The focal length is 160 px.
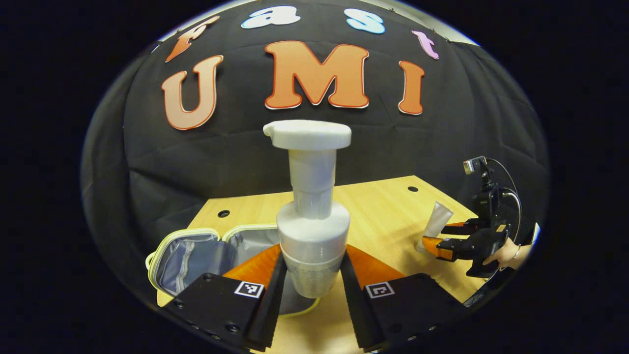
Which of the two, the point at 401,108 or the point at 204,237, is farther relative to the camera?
the point at 401,108

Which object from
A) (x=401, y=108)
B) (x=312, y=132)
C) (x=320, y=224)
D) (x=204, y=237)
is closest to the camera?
(x=312, y=132)

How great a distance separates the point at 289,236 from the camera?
8.7 centimetres

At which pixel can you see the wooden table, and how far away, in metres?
[378, 206], 0.589 metres

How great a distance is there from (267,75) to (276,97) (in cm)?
9.9

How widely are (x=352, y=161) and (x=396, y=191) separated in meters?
0.277

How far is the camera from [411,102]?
544 millimetres

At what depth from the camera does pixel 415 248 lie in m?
0.365

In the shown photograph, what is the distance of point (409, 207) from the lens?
0.561 meters

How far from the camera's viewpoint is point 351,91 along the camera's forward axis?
1.595ft

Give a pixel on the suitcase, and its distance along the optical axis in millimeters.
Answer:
(192, 255), 302 millimeters

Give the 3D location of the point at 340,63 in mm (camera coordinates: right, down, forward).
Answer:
(94, -468, 405)

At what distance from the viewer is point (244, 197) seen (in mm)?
705

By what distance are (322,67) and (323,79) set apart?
54 millimetres

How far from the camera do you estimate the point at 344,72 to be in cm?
43.3

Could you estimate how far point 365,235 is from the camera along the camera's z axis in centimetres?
45.4

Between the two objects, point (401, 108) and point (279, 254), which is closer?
point (279, 254)

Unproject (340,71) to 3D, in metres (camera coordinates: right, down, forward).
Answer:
(0.096, -0.436, 0.429)

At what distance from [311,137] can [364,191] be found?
2.261ft
